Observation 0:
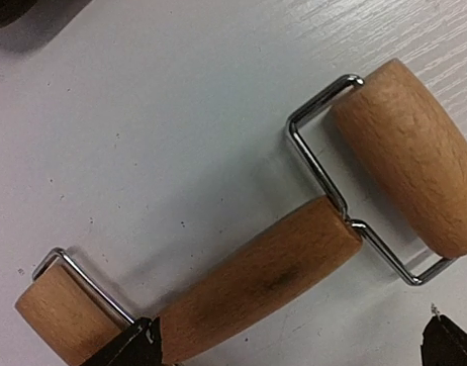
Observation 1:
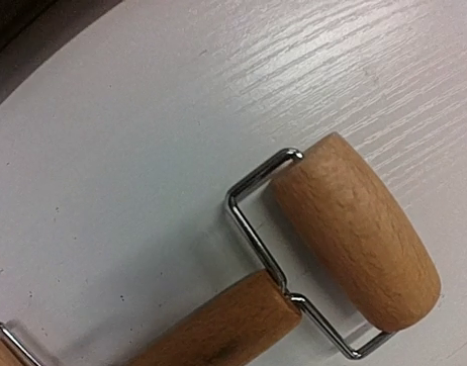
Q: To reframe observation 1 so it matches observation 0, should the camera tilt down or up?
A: Down.
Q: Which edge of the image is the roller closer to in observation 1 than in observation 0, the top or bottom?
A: Bottom.
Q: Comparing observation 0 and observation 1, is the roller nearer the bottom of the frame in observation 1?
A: Yes.
